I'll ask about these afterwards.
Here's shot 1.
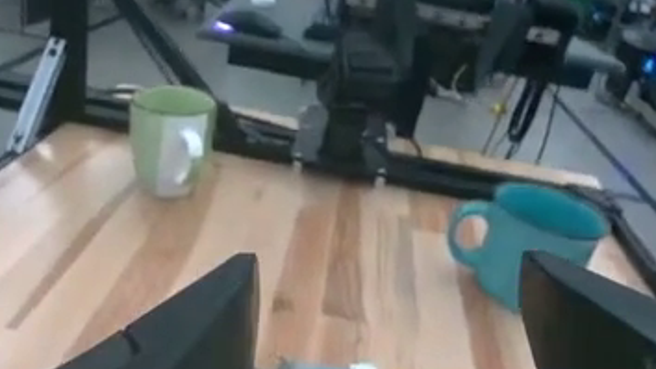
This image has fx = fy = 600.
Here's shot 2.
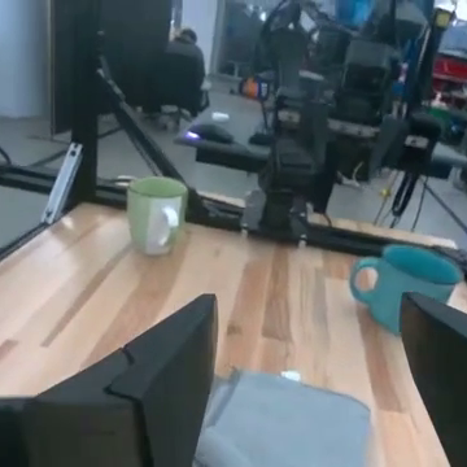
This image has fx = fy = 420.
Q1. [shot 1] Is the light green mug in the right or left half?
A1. Left.

